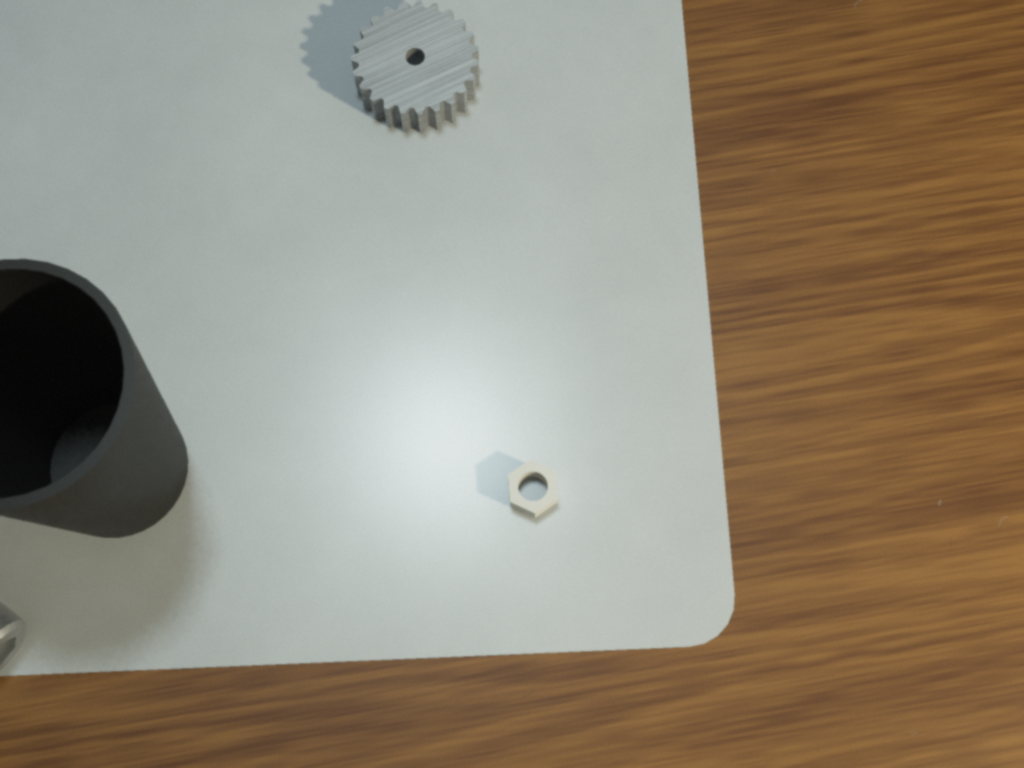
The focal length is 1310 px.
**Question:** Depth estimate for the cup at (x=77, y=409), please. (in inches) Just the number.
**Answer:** 17.5

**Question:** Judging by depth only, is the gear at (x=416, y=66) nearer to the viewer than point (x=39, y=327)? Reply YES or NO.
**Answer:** NO

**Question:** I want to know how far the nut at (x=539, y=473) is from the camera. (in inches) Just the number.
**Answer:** 17.4

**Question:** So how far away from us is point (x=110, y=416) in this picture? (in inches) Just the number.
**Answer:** 17.7

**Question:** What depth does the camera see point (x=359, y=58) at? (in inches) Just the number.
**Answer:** 18.8

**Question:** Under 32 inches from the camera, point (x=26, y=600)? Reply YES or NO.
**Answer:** YES

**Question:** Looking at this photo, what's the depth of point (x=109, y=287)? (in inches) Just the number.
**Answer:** 18.4

